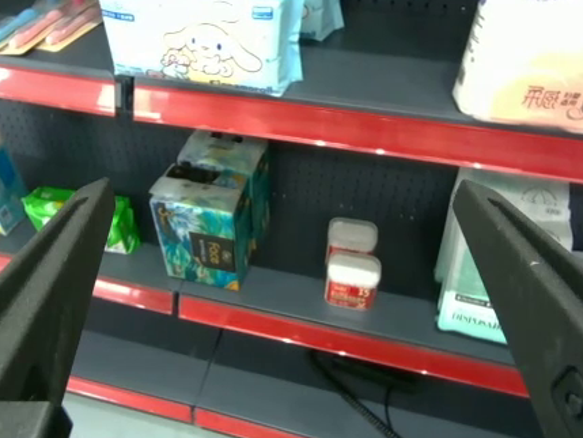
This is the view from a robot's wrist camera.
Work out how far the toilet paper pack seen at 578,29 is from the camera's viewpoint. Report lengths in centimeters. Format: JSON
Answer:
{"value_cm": 36.9}
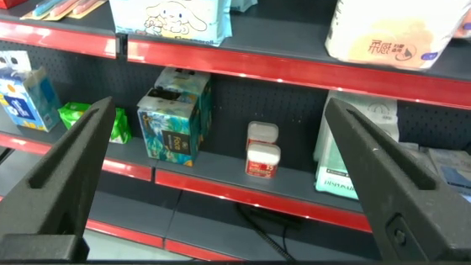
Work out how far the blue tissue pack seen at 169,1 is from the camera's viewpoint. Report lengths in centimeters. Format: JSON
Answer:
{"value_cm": 43.6}
